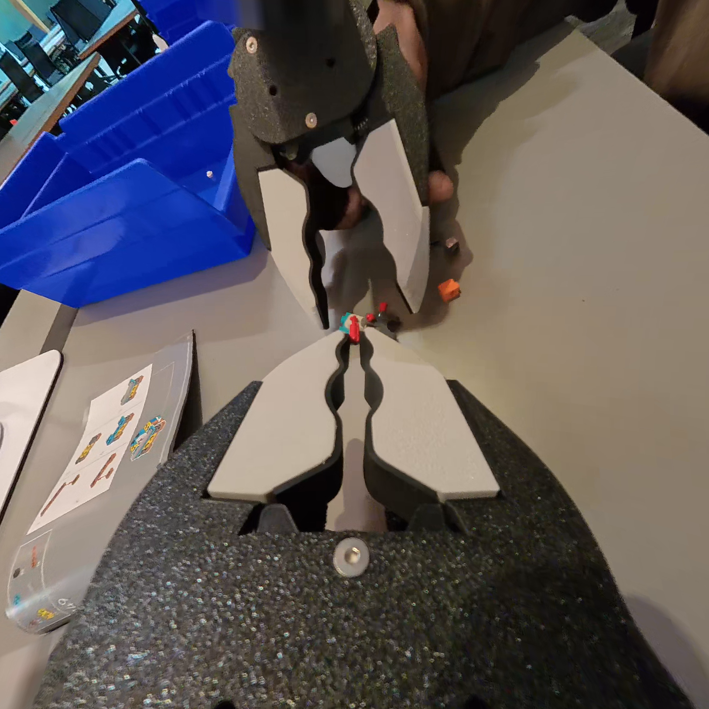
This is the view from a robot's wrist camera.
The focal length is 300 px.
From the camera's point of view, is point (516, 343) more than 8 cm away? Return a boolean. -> true
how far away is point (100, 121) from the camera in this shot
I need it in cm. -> 34.8 cm
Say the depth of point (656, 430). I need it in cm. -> 12.2 cm
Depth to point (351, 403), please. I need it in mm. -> 179 mm
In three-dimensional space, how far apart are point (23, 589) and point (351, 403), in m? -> 0.219 m
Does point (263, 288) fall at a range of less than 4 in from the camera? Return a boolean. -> false
